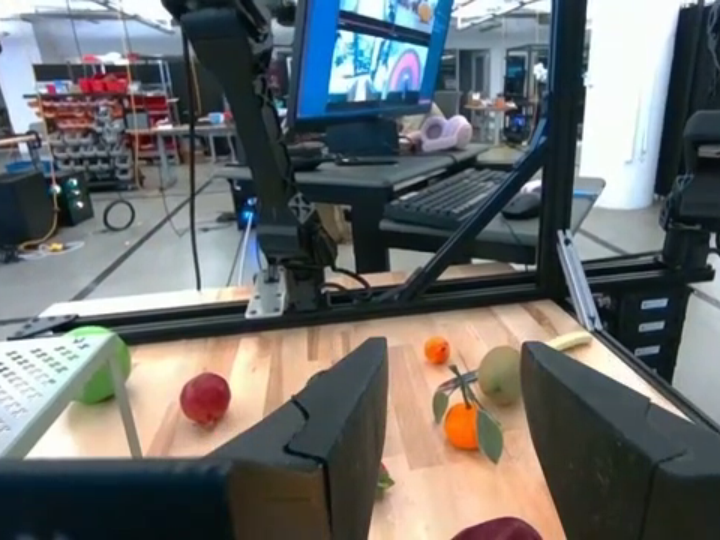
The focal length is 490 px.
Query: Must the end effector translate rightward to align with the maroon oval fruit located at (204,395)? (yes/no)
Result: No
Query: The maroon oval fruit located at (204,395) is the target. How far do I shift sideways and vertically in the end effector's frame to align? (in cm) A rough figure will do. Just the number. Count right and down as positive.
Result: [-21, 22]
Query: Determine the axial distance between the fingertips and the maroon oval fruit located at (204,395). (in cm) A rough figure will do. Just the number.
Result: 30
